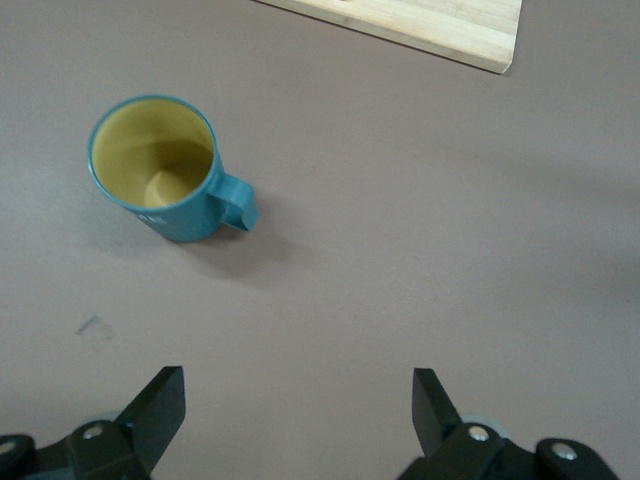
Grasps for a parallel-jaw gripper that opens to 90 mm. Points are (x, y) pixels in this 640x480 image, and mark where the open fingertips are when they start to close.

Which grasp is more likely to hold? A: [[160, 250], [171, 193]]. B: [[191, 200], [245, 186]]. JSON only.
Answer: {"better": "A", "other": "too_narrow"}

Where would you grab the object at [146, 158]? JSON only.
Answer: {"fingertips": [[203, 173], [236, 164]]}

